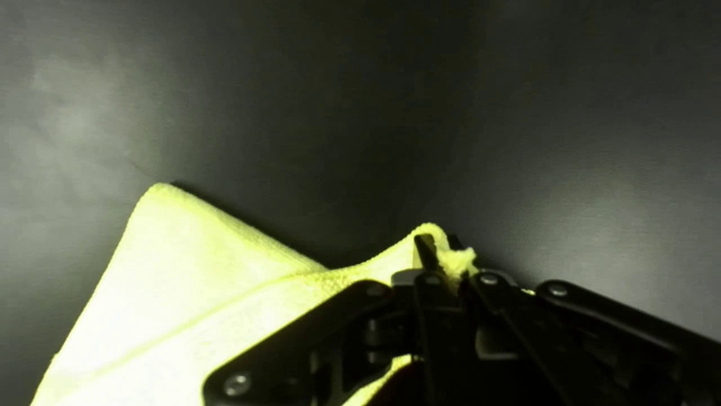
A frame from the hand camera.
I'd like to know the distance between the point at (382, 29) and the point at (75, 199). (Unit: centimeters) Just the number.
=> 17.5
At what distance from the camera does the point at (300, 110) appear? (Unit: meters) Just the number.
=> 0.203
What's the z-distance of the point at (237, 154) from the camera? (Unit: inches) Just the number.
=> 8.1
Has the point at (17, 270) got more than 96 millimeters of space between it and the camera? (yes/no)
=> yes
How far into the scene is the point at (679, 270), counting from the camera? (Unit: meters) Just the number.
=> 0.215
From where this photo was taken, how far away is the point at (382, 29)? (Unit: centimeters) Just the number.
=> 19.7
